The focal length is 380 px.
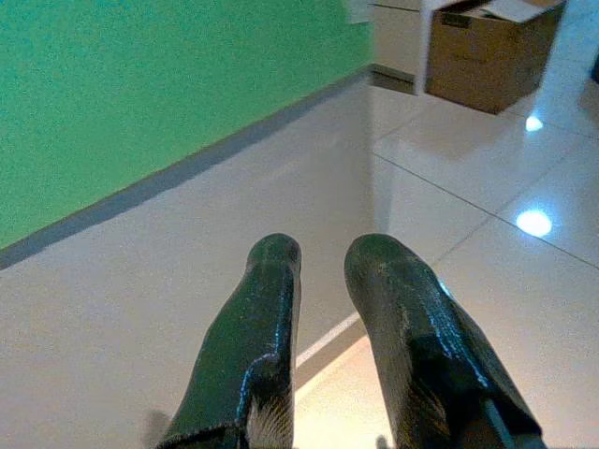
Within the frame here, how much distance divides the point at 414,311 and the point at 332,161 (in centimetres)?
48.5

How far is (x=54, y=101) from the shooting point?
0.985ft

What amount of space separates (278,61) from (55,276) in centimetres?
32.2

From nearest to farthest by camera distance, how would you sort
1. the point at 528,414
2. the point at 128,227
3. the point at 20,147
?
the point at 528,414 < the point at 20,147 < the point at 128,227

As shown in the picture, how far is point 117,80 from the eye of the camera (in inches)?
12.60

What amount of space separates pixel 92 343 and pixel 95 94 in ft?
0.98

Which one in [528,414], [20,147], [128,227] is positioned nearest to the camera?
[528,414]

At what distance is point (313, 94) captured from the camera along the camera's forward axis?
0.46m

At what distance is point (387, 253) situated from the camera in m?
0.09

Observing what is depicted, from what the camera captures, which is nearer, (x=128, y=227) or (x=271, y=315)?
(x=271, y=315)

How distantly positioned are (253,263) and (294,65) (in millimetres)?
384

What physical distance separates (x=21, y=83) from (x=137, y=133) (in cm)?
9.3

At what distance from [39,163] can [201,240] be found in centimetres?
19.5

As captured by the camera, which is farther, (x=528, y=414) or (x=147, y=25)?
(x=147, y=25)

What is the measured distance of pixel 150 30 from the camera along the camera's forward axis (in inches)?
12.46

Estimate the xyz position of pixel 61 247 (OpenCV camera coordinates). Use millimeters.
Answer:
(-237, 24, 366)

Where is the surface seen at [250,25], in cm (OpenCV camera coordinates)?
(-5.1, -19.4, 36.7)

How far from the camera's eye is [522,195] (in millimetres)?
1006

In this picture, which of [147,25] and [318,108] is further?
[318,108]

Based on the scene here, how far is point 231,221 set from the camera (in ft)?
1.58

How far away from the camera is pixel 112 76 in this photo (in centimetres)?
31.6

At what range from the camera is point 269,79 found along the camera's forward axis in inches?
16.14

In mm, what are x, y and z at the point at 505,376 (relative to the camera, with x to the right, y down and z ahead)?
(33, 25, 61)
